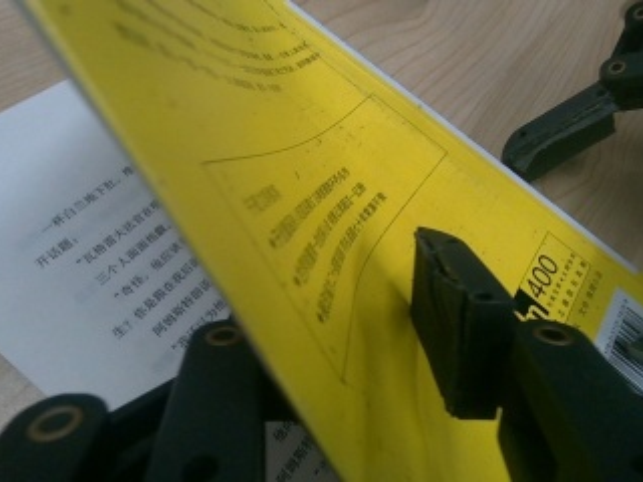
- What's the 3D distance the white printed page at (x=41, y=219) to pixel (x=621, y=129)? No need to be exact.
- 0.24 meters
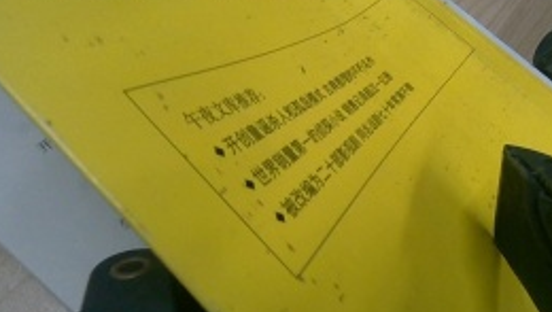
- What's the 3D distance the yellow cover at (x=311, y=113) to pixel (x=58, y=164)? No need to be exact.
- 0.07 meters
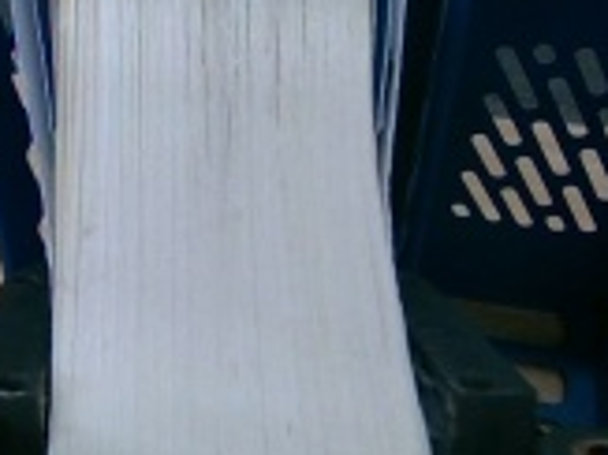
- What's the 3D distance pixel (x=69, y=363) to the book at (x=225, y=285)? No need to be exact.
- 0.02 meters
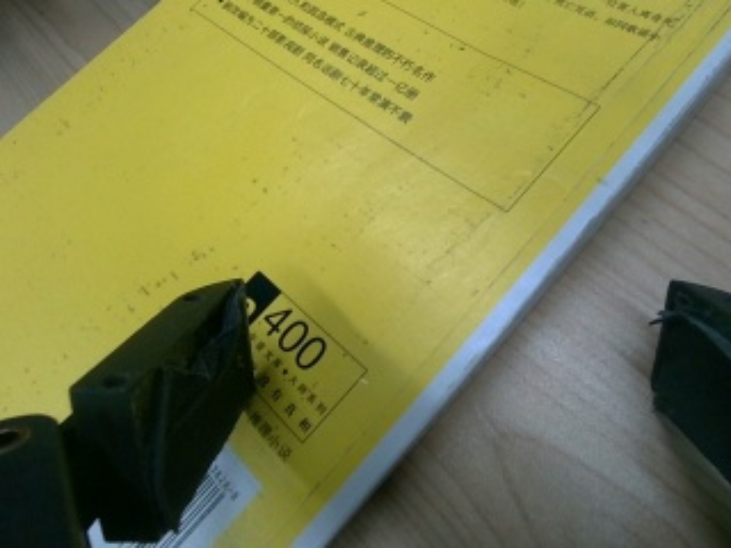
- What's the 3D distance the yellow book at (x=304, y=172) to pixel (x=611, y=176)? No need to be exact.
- 0.07 meters
